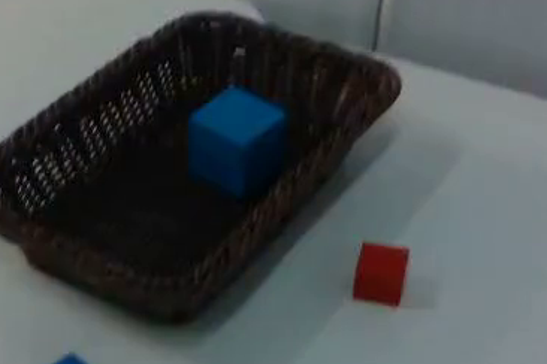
Q1. The small blue cube near (236, 132): how wide (cm)?
A1. Best guess: 7.5cm.

Q2. depth of the basket
In cm, please.
A2. It's about 66.9cm away.

